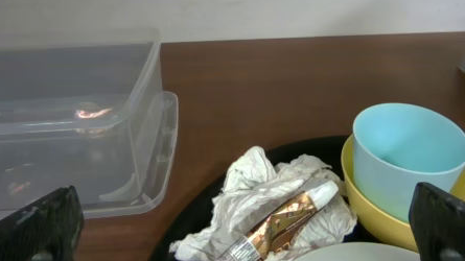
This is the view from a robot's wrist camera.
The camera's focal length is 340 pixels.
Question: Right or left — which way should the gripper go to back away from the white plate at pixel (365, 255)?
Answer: Left

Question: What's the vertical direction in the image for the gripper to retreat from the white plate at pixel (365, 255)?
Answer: Up

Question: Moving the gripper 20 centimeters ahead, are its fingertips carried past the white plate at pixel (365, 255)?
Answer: Yes

